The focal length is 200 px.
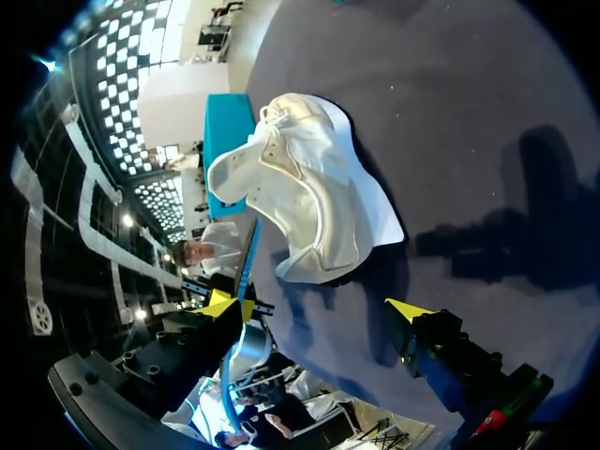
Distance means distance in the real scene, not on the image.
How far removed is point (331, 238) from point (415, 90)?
0.533ft

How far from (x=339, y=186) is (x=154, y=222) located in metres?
7.735

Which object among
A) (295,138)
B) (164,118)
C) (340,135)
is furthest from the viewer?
(164,118)

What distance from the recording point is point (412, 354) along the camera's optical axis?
0.066 meters

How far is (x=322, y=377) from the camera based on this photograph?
0.454m

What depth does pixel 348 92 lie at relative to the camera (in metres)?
0.201

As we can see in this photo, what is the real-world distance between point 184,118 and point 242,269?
20.251 feet

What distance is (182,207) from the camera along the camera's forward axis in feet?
19.492

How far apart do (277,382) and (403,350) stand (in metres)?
3.643

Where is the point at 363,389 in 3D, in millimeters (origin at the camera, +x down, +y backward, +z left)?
(320, -291, -101)

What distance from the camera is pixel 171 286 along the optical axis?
5.511 metres

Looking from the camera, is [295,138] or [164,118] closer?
[295,138]

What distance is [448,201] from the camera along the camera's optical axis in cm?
13.9

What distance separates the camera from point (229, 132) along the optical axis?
447 mm

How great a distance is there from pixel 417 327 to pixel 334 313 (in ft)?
0.938

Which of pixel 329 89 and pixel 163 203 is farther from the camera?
pixel 163 203

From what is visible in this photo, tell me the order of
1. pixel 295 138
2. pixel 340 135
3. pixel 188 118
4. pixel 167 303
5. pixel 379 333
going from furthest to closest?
1. pixel 167 303
2. pixel 188 118
3. pixel 379 333
4. pixel 340 135
5. pixel 295 138

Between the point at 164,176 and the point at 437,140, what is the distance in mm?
7297

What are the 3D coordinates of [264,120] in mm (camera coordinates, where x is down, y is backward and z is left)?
(-141, -219, 62)

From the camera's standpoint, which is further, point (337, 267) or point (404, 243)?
point (404, 243)

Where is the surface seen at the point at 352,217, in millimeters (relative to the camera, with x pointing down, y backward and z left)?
(-11, -166, -34)

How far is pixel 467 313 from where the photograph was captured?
0.131 m

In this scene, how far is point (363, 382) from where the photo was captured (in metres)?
0.290
